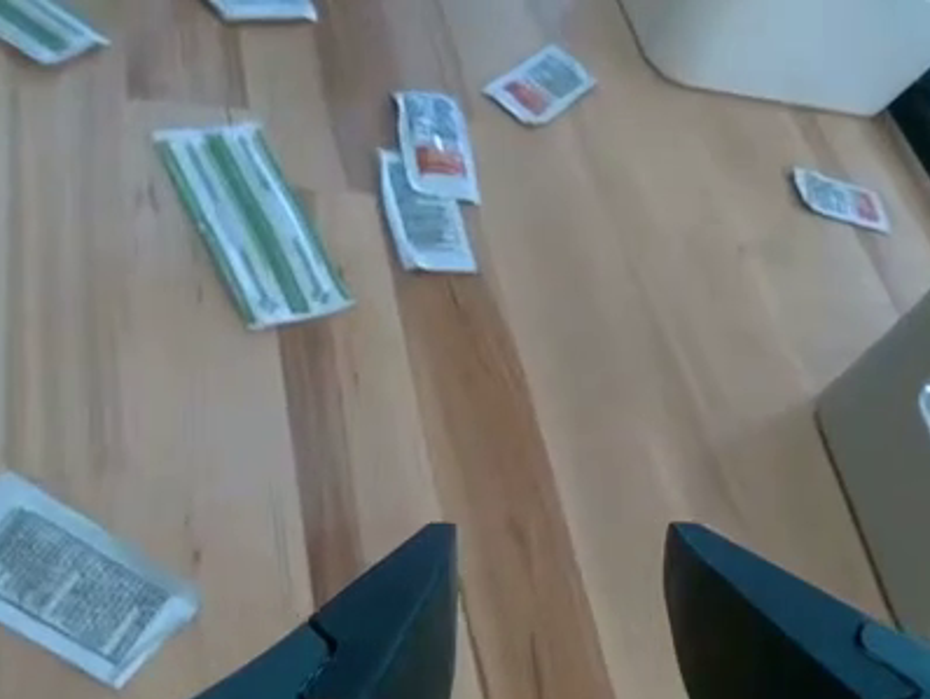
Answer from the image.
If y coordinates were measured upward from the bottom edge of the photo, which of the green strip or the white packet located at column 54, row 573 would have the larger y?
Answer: the green strip
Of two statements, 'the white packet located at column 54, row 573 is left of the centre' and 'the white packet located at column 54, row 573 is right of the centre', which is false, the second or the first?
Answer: the second
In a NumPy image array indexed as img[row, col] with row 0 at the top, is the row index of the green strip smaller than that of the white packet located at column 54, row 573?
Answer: yes
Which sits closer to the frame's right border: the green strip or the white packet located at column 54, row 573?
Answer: the green strip
